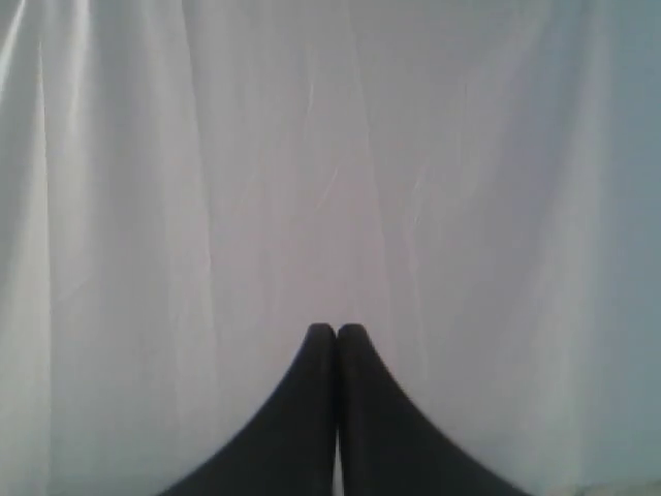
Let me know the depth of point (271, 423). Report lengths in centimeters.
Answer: 7.7 centimeters
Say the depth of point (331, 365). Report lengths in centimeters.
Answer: 9.5 centimeters
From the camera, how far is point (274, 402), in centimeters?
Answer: 8.3 centimeters
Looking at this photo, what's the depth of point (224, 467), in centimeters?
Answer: 6.5 centimeters
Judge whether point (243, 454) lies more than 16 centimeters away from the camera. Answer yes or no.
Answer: no
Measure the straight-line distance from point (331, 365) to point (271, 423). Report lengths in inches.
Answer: 0.8 inches
